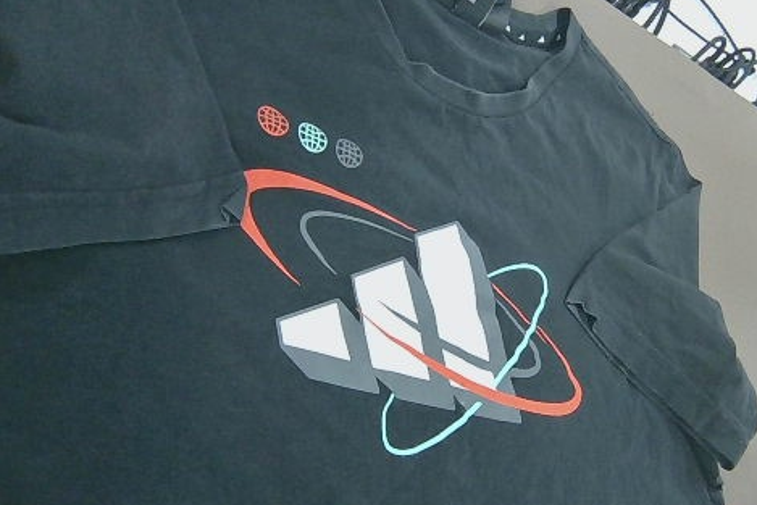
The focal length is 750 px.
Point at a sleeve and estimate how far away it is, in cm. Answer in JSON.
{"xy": [636, 299], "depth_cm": 53.4}
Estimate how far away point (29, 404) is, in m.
0.297
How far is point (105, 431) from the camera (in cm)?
31.3
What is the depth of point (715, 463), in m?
0.559
